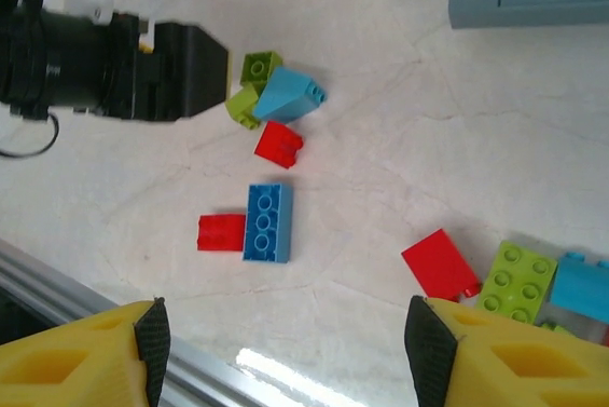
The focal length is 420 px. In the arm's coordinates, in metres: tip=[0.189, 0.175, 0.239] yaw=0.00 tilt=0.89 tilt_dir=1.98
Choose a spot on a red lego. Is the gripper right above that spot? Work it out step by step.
Red lego: pixel (441, 270)
Spot straight below the gripper: (435, 310)
Error right in the image ≈ 0.010 m
Error up in the image ≈ 0.024 m
Image right, in the arm's axes = (cos(yaw), sin(yaw)) = (cos(0.00), sin(0.00)) = (1.000, 0.000)
Image up, in the arm's axes = (-sin(yaw), cos(yaw)) = (0.000, 1.000)
Move = error right × image right + error up × image up = 0.010 × (1.000, 0.000) + 0.024 × (0.000, 1.000) = (0.010, 0.024) m
Goal = tip + move = (0.189, 0.175) + (0.010, 0.024) = (0.199, 0.199) m
Distance to move = √(0.010² + 0.024²) = 0.026 m
Lined up (within 0.02 m)? 0.026 ≥ 0.02, so no
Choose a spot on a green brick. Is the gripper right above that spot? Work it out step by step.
Green brick: pixel (520, 277)
Spot straight below the gripper: (435, 310)
Error right in the image ≈ 0.054 m
Error up in the image ≈ 0.018 m
Image right, in the arm's axes = (cos(yaw), sin(yaw)) = (cos(0.00), sin(0.00)) = (1.000, 0.000)
Image up, in the arm's axes = (-sin(yaw), cos(yaw)) = (0.000, 1.000)
Move = error right × image right + error up × image up = 0.054 × (1.000, 0.000) + 0.018 × (0.000, 1.000) = (0.054, 0.018) m
Goal = tip + move = (0.189, 0.175) + (0.054, 0.018) = (0.243, 0.193) m
Distance to move = √(0.054² + 0.018²) = 0.057 m
Lined up (within 0.02 m)? 0.057 ≥ 0.02, so no
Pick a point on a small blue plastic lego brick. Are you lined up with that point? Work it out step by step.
Small blue plastic lego brick: pixel (268, 211)
Spot straight below the gripper: (435, 310)
Error right in the image ≈ -0.118 m
Error up in the image ≈ 0.078 m
Image right, in the arm's axes = (cos(yaw), sin(yaw)) = (cos(0.00), sin(0.00)) = (1.000, 0.000)
Image up, in the arm's axes = (-sin(yaw), cos(yaw)) = (0.000, 1.000)
Move = error right × image right + error up × image up = -0.118 × (1.000, 0.000) + 0.078 × (0.000, 1.000) = (-0.118, 0.078) m
Goal = tip + move = (0.189, 0.175) + (-0.118, 0.078) = (0.071, 0.253) m
Distance to move = √((-0.118)² + 0.078²) = 0.141 m
Lined up (within 0.02 m)? 0.141 ≥ 0.02, so no
